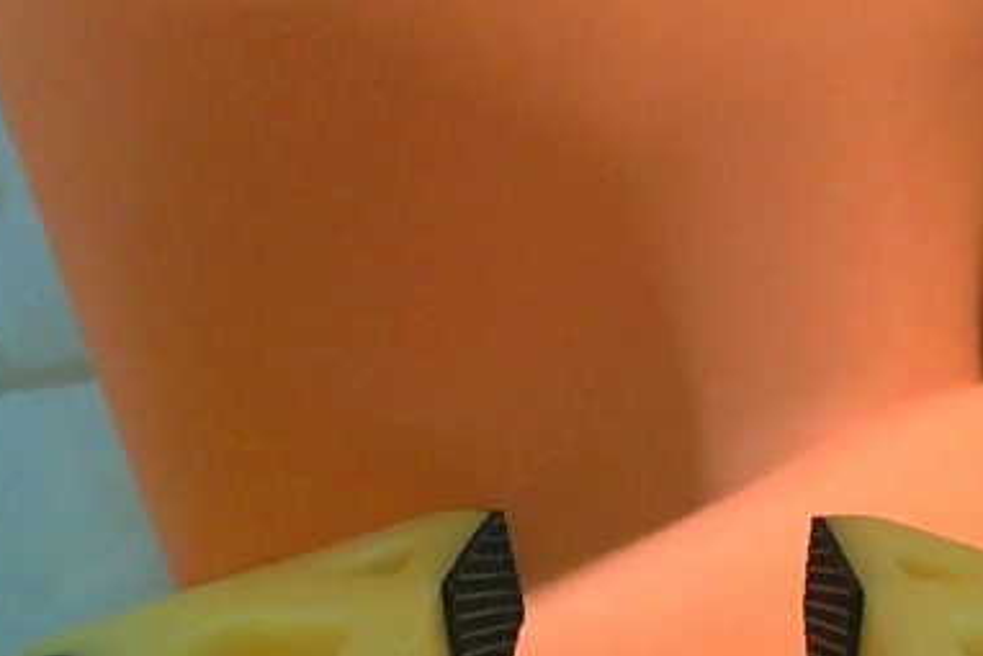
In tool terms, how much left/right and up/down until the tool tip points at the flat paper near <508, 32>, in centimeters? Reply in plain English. Needs 1.2 cm to the left and 4.7 cm up to point at the flat paper near <508, 32>.
